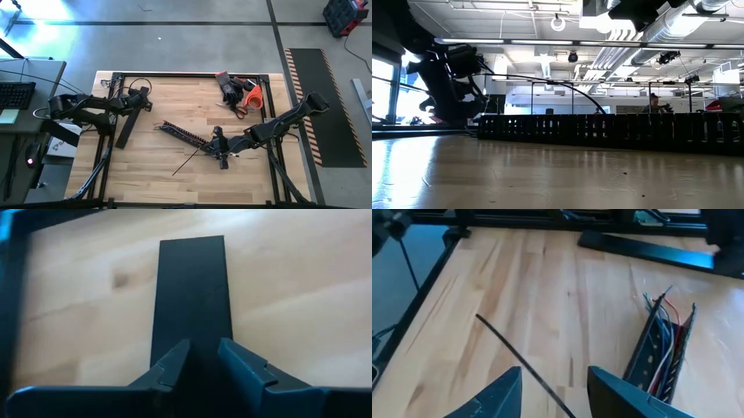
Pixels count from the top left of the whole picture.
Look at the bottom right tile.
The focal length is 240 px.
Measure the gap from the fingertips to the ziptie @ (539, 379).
20.5 cm
